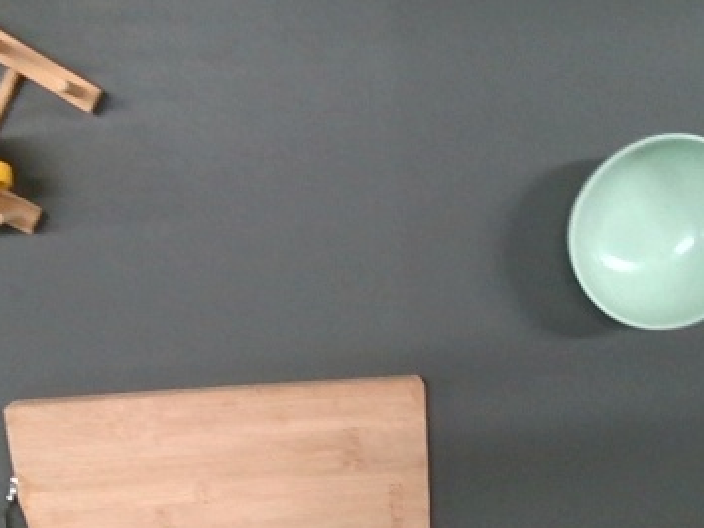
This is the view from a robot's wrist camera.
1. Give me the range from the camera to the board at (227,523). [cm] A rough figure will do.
About 60 cm.
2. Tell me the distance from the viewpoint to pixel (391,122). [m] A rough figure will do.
About 0.58 m.
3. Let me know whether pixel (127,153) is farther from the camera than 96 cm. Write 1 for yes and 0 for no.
0
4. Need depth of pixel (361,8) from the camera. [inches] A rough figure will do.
About 23 in.
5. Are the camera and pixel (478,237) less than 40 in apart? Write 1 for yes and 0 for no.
1
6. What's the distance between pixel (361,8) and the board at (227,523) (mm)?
About 406 mm.
